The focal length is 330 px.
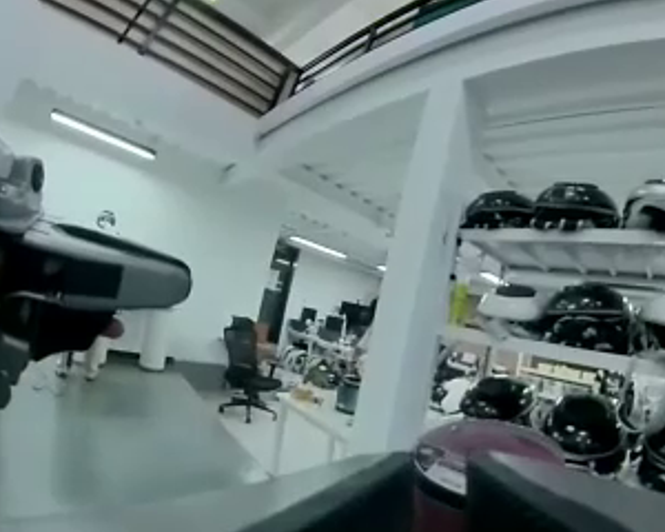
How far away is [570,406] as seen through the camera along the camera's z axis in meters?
0.930

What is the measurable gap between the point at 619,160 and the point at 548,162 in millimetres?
551

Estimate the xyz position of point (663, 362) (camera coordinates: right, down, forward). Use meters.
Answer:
(0.897, 0.272, 0.605)

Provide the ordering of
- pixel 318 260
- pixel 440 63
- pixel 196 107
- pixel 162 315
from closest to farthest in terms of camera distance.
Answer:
pixel 440 63 → pixel 196 107 → pixel 162 315 → pixel 318 260

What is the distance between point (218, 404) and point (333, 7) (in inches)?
198.15

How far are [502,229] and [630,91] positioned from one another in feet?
3.986

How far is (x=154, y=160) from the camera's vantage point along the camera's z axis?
4.043m

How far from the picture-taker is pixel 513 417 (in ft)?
3.727

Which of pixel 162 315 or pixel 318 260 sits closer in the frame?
pixel 162 315

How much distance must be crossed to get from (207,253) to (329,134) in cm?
265.1

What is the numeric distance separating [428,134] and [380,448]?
1.437 meters

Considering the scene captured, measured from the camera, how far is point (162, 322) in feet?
12.764

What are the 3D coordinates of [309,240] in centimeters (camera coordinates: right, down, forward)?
(-41.1, -44.0, 599.3)

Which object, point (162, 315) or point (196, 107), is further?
point (162, 315)

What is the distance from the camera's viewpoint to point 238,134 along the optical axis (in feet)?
11.299

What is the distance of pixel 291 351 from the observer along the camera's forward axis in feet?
21.922

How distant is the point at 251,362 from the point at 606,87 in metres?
4.184

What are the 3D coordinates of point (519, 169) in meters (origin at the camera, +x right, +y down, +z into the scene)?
(1.501, -0.837, 2.423)

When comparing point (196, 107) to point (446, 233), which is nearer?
point (446, 233)

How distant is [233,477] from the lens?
2022 millimetres

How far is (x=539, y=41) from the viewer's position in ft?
3.727

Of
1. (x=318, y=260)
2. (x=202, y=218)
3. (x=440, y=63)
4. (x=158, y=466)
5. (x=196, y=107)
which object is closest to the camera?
(x=440, y=63)

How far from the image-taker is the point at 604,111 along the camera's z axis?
1443 mm
